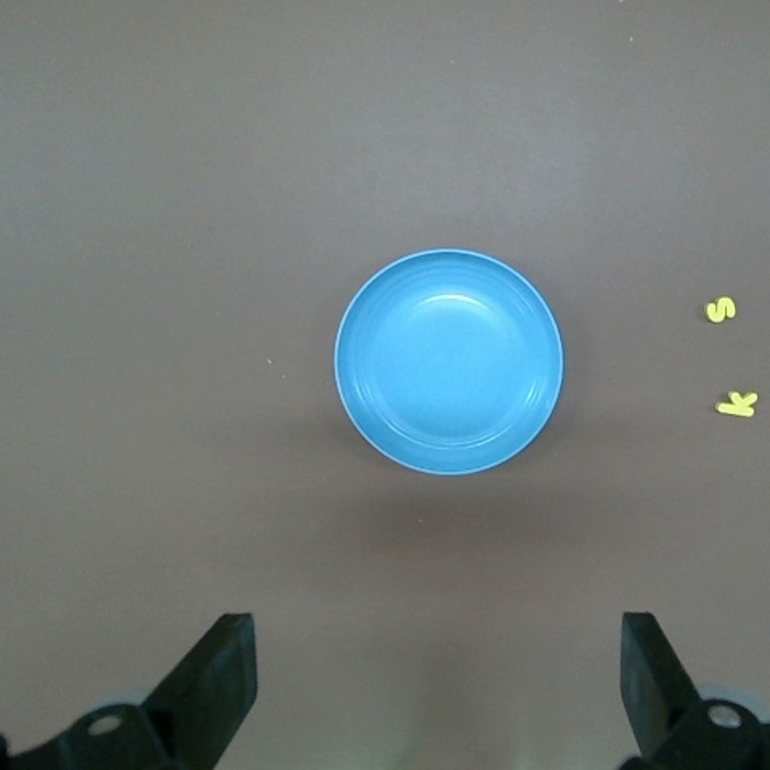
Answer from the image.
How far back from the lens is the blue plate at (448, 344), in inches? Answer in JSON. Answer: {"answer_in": 21.7}
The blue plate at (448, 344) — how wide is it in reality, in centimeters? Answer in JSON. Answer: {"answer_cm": 19.6}
